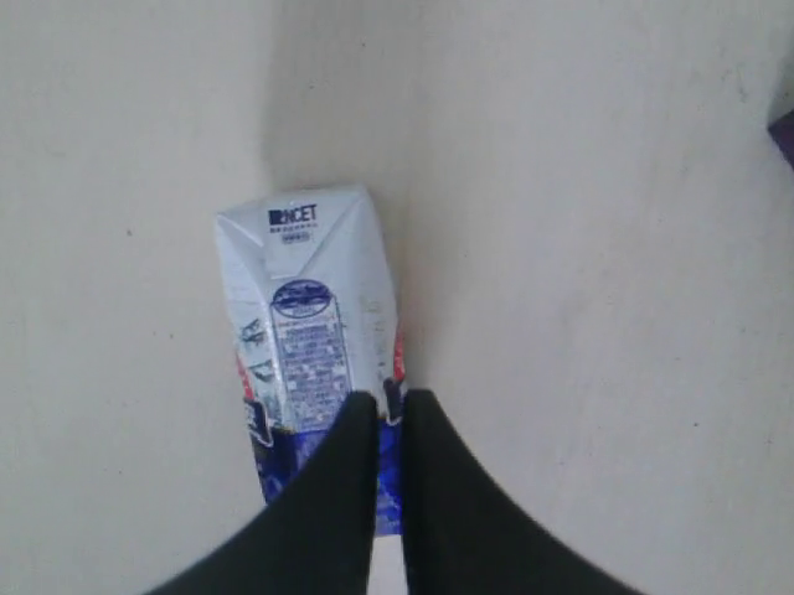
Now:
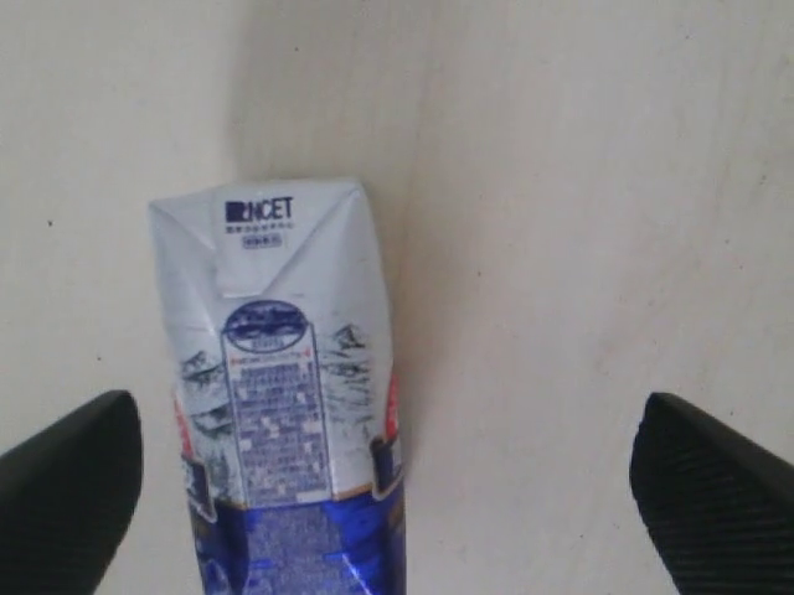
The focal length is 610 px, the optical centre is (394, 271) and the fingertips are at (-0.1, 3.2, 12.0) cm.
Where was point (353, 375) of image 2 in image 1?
[367, 332]
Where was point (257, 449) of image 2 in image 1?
[300, 388]
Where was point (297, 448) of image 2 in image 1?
[329, 386]
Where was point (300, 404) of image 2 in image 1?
[330, 354]
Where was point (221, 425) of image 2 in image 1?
[273, 372]
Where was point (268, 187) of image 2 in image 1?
[298, 198]
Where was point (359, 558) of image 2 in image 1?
[379, 468]
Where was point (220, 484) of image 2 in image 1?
[274, 415]
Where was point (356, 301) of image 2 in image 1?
[366, 278]
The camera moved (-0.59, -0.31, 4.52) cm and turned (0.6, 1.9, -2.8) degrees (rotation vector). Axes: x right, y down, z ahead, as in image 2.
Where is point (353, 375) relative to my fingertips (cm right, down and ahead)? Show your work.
Same point in image 1: (367, 332)
Lens distortion: small
Without the rotation = (367, 332) rotated by (-0.6, -1.9, 2.8) degrees = (344, 337)
Parallax in y = 337 - 375 = -38 px
Pixels from centre = 337 - 271 = 66 px
Depth = (focal length * move down - pixels from centre * move ahead) / parallax = (610 * (-0.31) - 66 * 4.52) / (-38) = (-189.1 - 298.32) / (-38) = -487.42 / (-38) = 12.8 cm
Right of the camera = (x - centre x) * depth / focal length = (353 - 394) * 12.8 / 610 = -0.9 cm
Down from the camera = (y - centre y) * depth / focal length = (375 - 271) * 12.8 / 610 = 2.2 cm
From the fingertips = (right, down, depth) - fingertips = (-0.9, 2.2, 12.8) - (-0.1, 3.2, 12.0) = (-0.8, -1.0, 0.8) cm
Would closing now pinch that exact spot? maybe
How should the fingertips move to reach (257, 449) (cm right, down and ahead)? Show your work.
Same point in image 1: (300, 388)
Lens distortion: small
Without the rotation = (300, 388) rotated by (-0.6, -1.9, 2.8) degrees = (273, 390)
Parallax in y = 390 - 449 = -59 px
Pixels from centre = 390 - 271 = 119 px
Depth = (focal length * move down - pixels from centre * move ahead) / parallax = (610 * (-0.31) - 119 * 4.52) / (-59) = (-189.1 - 537.88) / (-59) = -726.98 / (-59) = 12.3 cm
Right of the camera = (x - centre x) * depth / focal length = (257 - 394) * 12.3 / 610 = -2.8 cm
Down from the camera = (y - centre y) * depth / focal length = (449 - 271) * 12.3 / 610 = 3.6 cm
From the fingertips = (right, down, depth) - fingertips = (-2.8, 3.6, 12.3) - (-0.1, 3.2, 12.0) = (-2.7, 0.4, 0.3) cm
Would closing now pinch that exact spot? maybe
